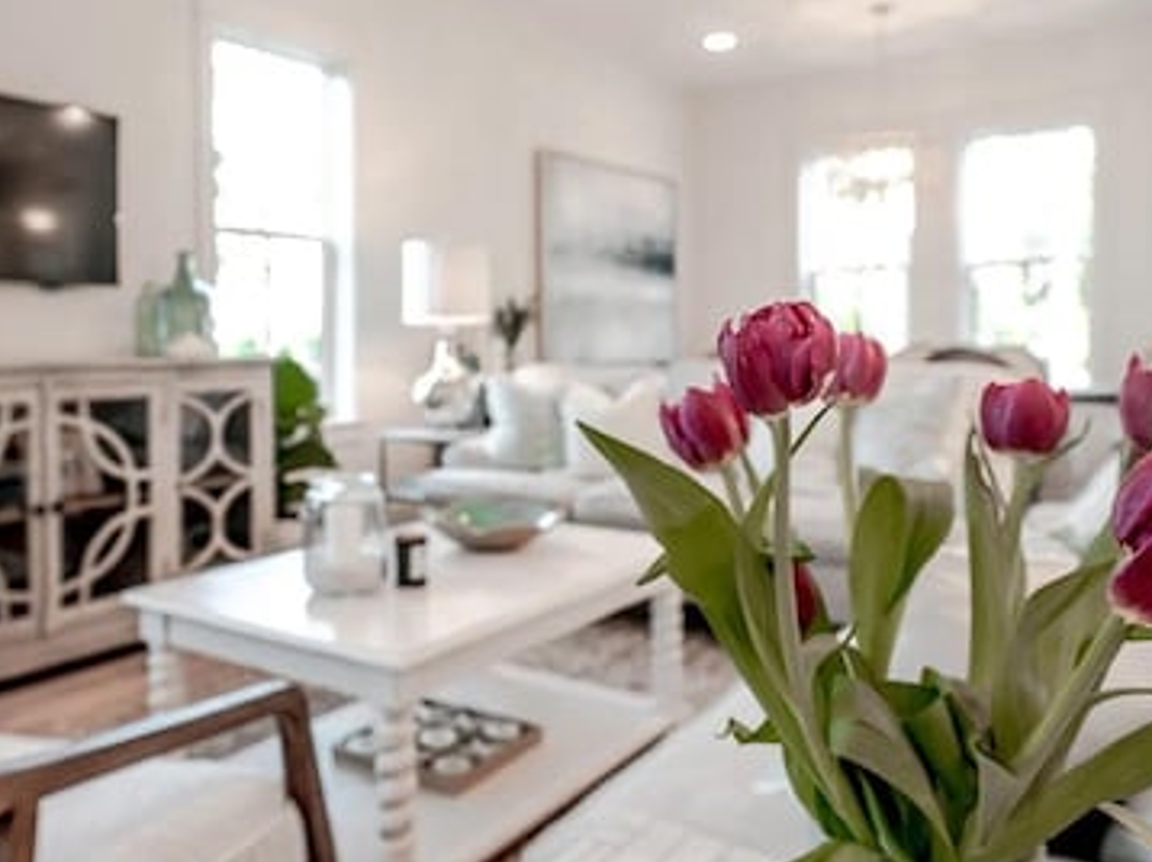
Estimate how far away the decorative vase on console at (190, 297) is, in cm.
354.9
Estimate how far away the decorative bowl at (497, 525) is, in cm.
245.5
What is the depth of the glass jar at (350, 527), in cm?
206.8
